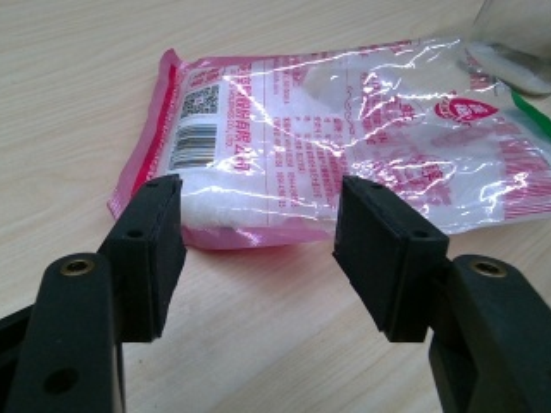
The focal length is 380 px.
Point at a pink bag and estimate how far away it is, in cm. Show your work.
Pixel: (319, 145)
Endpoints: (132, 153), (545, 134)
Size in pixels = sqrt((545 - 132)^2 + (153 - 134)^2) = 413 px
Physical size: about 19.9 cm
Depth = focal length * physical size / size in pixels = 380 * 19.9 / 413 = 18.3 cm
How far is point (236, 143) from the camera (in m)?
0.183
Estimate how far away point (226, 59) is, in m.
0.248
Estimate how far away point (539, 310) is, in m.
0.061
